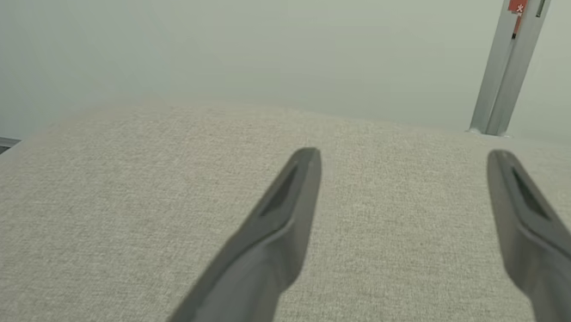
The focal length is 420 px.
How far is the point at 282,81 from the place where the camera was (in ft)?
2.586

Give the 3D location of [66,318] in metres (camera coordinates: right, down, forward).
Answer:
(-0.113, 0.083, 0.255)

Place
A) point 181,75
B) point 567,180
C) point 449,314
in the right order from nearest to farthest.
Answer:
point 449,314 < point 567,180 < point 181,75

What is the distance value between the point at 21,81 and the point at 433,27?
2.536 ft

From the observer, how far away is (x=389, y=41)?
70.5 cm

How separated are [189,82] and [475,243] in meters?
0.658

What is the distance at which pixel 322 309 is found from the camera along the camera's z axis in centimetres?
24.9

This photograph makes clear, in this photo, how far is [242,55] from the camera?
0.781 m

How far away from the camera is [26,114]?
0.944 meters

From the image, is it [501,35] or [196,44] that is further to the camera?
[196,44]

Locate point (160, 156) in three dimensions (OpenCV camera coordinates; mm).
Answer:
(-103, -5, 393)

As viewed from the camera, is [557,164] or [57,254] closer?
[57,254]

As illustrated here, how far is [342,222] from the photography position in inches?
12.16

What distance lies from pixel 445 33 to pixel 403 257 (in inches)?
20.71

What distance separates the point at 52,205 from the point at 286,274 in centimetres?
30.1

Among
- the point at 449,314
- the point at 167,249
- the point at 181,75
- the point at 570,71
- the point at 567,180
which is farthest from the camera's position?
the point at 181,75

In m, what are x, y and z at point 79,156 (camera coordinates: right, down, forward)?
(-0.169, -0.005, 0.401)

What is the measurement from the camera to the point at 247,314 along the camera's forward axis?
7.1cm

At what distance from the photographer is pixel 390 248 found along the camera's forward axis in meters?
0.285

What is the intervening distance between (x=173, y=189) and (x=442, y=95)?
1.808 ft

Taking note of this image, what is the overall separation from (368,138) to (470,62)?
1.275ft

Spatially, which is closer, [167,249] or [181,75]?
[167,249]

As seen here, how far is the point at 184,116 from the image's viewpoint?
0.461m
